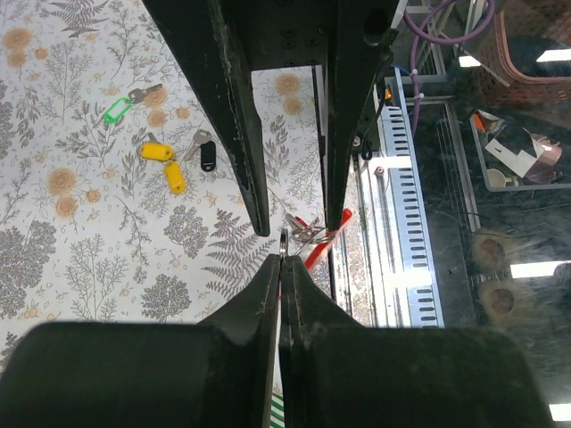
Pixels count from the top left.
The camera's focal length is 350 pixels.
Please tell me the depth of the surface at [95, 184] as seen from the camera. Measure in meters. 0.483 m.
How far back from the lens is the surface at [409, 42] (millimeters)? 548 mm.
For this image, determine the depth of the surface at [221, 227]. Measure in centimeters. 46.3 cm.
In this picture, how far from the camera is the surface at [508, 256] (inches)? 17.5 in.
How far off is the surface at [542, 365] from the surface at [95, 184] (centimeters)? 61.9 cm.
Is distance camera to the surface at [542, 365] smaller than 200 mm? No.
